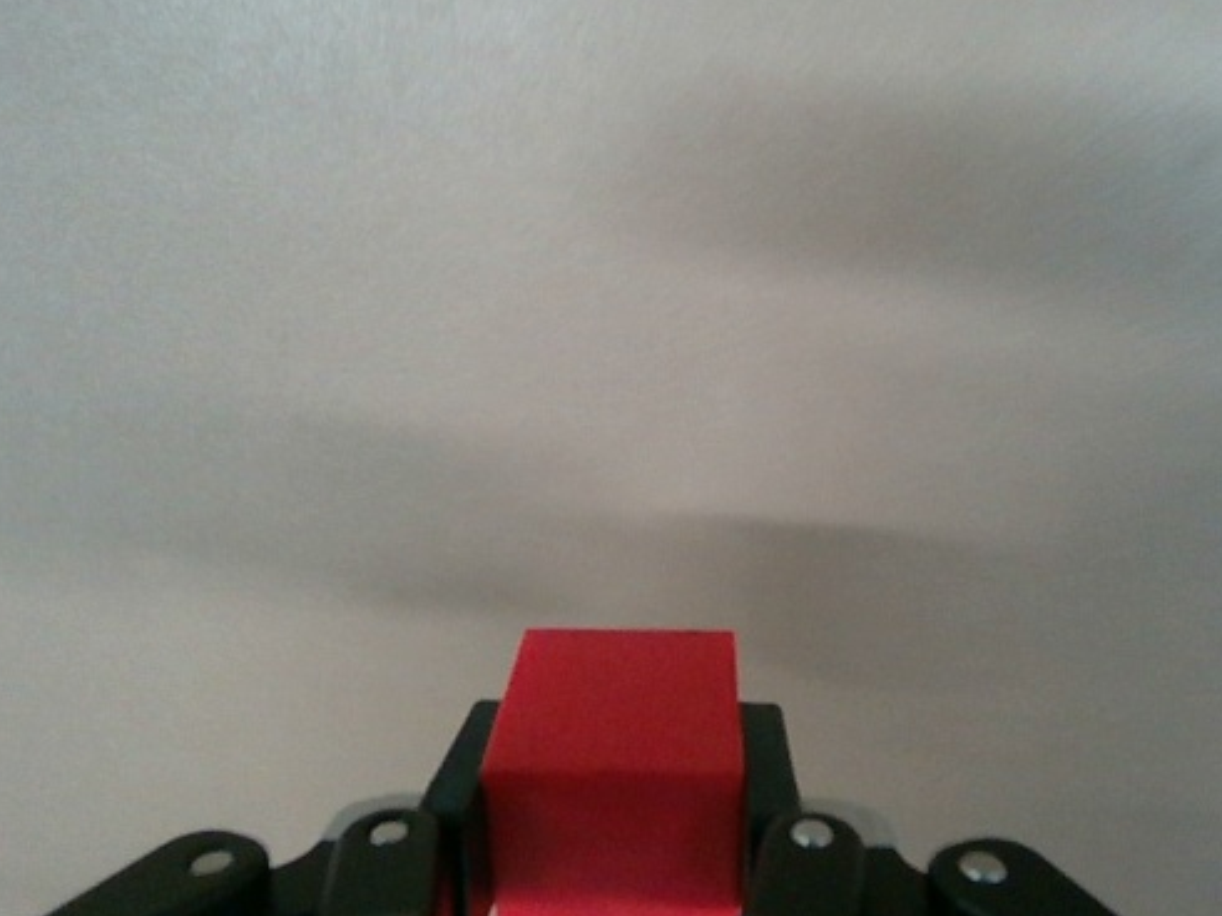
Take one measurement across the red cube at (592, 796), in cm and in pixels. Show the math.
Real span ≈ 3.5 cm
Edges: (484, 796), (742, 796)
Span in the image = 742 − 484 = 258 px
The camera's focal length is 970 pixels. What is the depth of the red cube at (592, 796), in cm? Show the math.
Depth = focal length × real span ÷ span in the image = 970 × 3.5 ÷ 258 = 13.2 cm
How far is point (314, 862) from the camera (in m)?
0.120
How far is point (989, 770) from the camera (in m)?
0.220
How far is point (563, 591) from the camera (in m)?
0.214
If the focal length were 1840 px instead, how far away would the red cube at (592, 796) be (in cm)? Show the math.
Depth = focal length × real span ÷ span in the image = 1840 × 3.5 ÷ 258 = 25.0 cm
